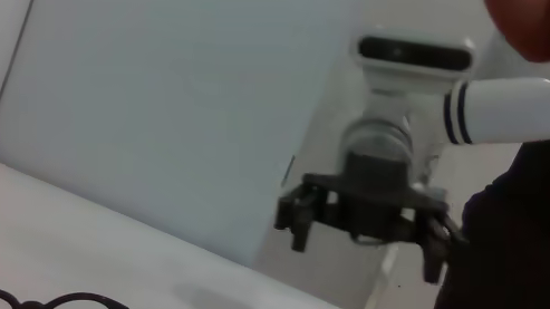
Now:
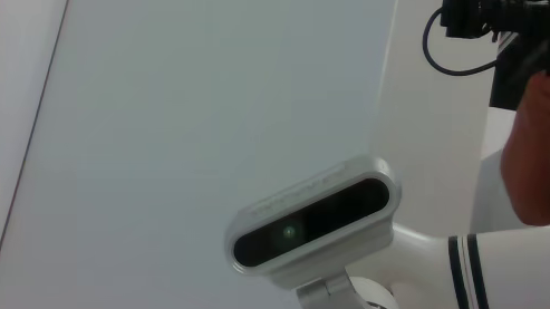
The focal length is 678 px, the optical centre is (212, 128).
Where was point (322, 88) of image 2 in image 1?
out of view
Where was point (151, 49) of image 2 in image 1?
out of view
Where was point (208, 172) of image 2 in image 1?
out of view
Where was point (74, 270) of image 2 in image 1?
[95, 27]
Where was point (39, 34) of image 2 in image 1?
out of view
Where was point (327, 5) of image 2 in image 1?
out of view
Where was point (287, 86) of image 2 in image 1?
out of view
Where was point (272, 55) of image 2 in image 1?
out of view
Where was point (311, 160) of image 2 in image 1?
out of view
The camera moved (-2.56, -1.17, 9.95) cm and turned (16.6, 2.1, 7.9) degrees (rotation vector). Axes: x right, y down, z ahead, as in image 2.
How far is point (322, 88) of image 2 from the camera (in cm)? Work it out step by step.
In image 1: out of view, so can't triangulate
Depth: about 79.1 cm
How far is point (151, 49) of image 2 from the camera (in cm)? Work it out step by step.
In image 1: out of view, so can't triangulate
Depth: about 81.4 cm
